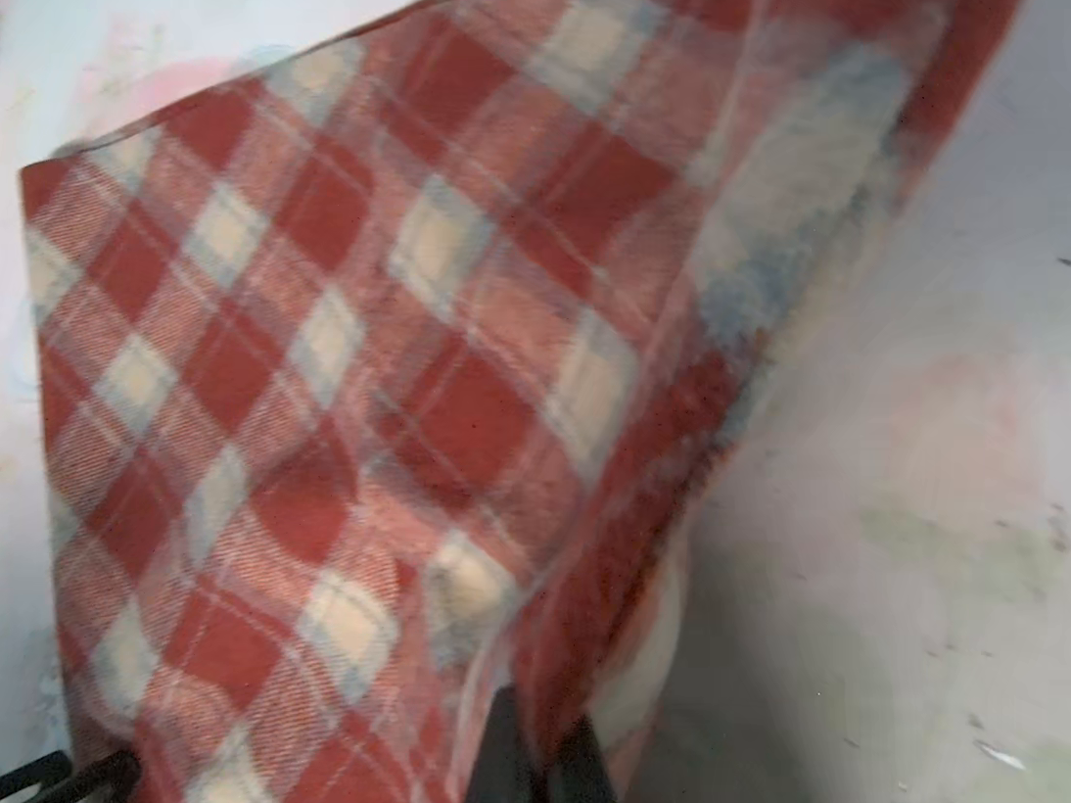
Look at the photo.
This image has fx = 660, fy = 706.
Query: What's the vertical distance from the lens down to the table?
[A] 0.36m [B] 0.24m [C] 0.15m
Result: [B]
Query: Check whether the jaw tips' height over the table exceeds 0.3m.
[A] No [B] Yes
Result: [A]
